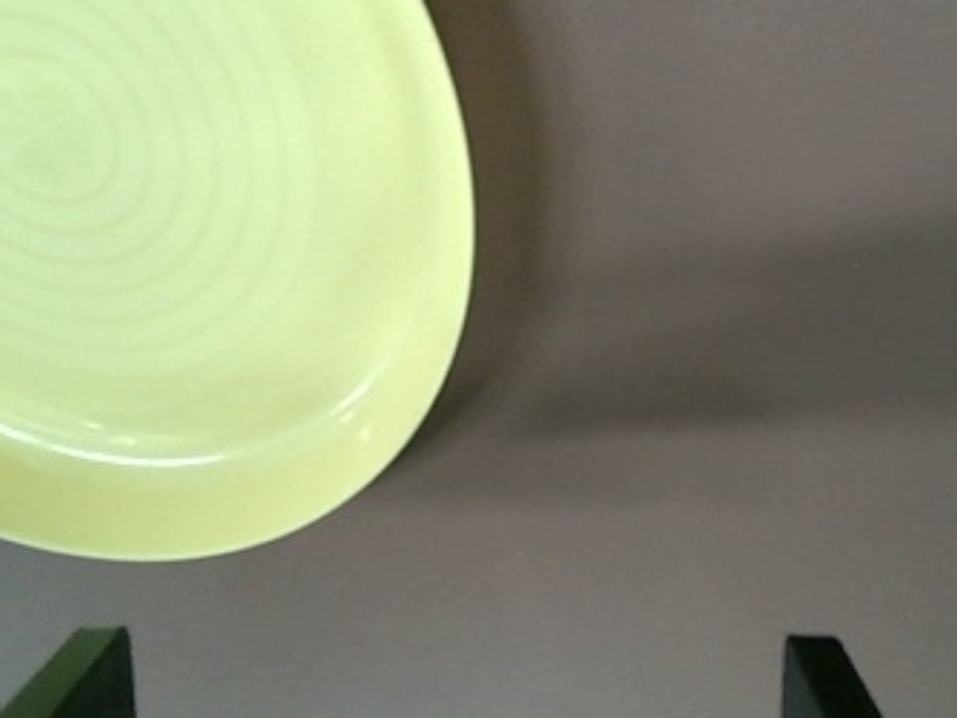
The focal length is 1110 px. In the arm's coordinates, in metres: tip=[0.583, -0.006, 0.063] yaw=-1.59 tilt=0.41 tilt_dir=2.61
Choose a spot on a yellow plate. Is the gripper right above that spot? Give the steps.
Yellow plate: at (24, 86)
Where the gripper would land: (546, 431)
Gap right in the picture ~ -0.094 m
Gap up in the picture ~ 0.066 m
Picture right, in the arm's axes = (cos(yaw), sin(yaw)) = (cos(-1.59), sin(-1.59)) = (-0.019, -1.000)
Picture up, in the arm's axes = (-sin(yaw), cos(yaw)) = (1.000, -0.019)
Move = gap right * picture right + gap up * picture up = -0.094 * (-0.019, -1.000) + 0.066 * (1.000, -0.019) = (0.068, 0.093) m
Target = tip + move = (0.583, -0.006) + (0.068, 0.093) = (0.651, 0.087) m
Length of the move = sqrt(0.068**2 + 0.093**2) = 0.115 m
Lined up (within 0.02 m)? 0.115 >= 0.02, so no
